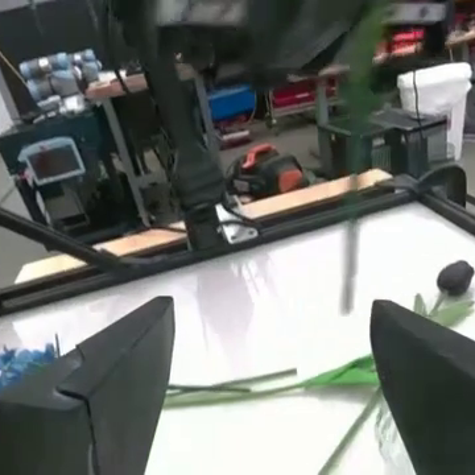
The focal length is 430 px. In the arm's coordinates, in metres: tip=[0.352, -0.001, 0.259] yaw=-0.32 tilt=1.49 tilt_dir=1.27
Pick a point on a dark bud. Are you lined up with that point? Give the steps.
Dark bud: at (455, 276)
Where the gripper would land, going straight down: below the image
Offset right in the image: about 0.184 m
Offset up in the image: about 0.331 m
Image right, in the arm's axes = (cos(yaw), sin(yaw)) = (cos(-0.32), sin(-0.32)) = (0.949, -0.315)
Image up, in the arm's axes = (-sin(yaw), cos(yaw)) = (0.315, 0.949)
Move = offset right * image right + offset up * image up = 0.184 * (0.949, -0.315) + 0.331 * (0.315, 0.949) = (0.279, 0.256) m
Target = tip + move = (0.352, -0.001) + (0.279, 0.256) = (0.631, 0.255) m
Distance to move = sqrt(0.279^2 + 0.256^2) = 0.379 m
Lined up (within 0.02 m)? 0.379 >= 0.02, so no
